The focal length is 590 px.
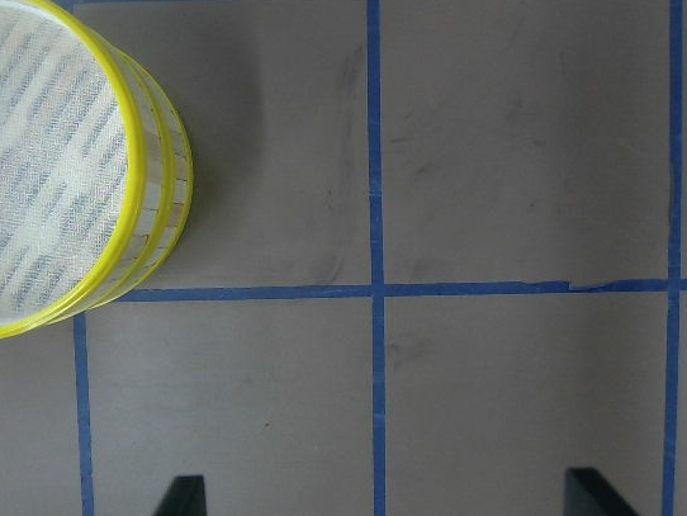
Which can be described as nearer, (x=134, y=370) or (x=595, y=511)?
(x=595, y=511)

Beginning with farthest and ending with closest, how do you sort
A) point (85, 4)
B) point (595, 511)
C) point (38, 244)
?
point (85, 4) → point (38, 244) → point (595, 511)

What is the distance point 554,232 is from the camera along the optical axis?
465mm

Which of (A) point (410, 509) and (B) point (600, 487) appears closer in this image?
(B) point (600, 487)

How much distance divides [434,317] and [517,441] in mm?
123

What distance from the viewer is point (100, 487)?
1.581 ft

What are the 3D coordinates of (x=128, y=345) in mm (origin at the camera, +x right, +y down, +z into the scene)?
(-174, 71, 474)

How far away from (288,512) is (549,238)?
0.308m

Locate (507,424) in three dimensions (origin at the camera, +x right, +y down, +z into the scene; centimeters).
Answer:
(13.3, 13.5, 47.5)

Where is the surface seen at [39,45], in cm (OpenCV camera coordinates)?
(-19.4, -13.6, 37.4)

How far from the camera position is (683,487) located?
476 mm

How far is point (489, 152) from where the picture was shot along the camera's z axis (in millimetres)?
462

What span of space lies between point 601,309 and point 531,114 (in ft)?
0.540

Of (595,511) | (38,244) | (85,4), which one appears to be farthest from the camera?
(85,4)

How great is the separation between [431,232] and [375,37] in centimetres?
15.8

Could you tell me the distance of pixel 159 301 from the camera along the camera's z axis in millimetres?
472

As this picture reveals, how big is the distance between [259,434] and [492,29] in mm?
371

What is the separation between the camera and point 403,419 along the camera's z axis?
1.559ft

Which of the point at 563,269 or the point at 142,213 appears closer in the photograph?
the point at 142,213

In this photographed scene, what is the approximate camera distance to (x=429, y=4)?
455 millimetres

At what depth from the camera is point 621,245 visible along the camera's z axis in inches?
18.30

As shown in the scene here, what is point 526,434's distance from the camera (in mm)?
475

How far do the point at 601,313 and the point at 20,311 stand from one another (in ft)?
1.398
